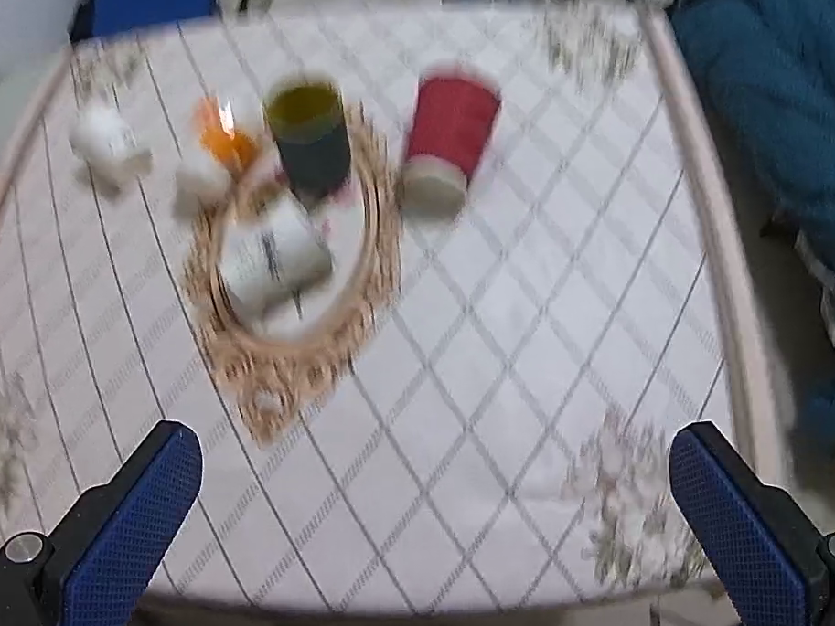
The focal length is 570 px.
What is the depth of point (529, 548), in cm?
40.4
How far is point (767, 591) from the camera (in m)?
0.07
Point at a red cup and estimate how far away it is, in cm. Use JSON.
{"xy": [456, 107], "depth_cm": 51.9}
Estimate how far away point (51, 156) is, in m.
0.60
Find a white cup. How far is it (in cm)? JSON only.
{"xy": [279, 256], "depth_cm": 46.3}
